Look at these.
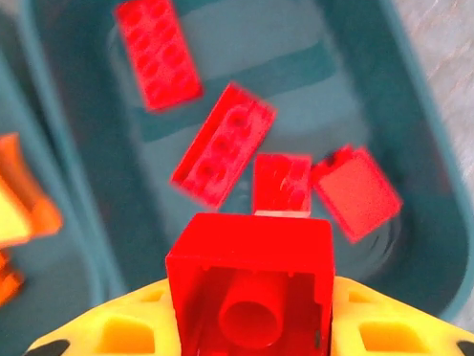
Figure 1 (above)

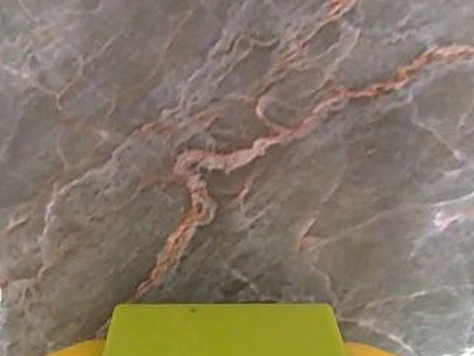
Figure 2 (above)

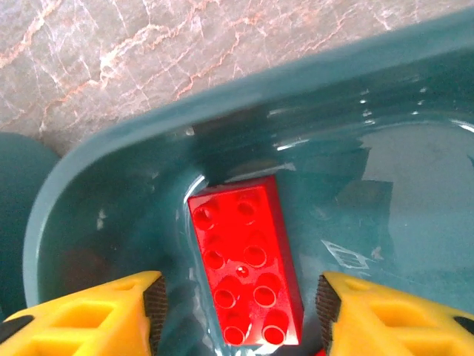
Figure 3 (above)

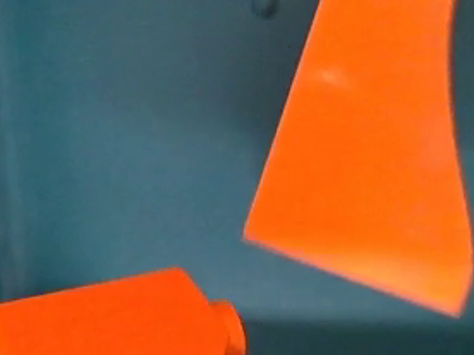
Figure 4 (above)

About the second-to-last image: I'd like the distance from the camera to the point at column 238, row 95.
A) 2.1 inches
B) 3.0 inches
A) 2.1 inches
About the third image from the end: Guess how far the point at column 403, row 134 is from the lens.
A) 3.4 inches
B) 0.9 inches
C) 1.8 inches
A) 3.4 inches
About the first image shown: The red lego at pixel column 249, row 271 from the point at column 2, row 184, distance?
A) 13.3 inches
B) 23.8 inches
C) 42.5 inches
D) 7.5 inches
D) 7.5 inches
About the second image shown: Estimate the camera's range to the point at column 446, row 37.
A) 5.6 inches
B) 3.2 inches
B) 3.2 inches
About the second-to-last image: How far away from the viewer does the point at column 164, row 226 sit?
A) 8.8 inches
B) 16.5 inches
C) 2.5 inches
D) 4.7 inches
D) 4.7 inches
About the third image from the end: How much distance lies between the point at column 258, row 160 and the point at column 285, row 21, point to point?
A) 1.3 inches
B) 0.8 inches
B) 0.8 inches
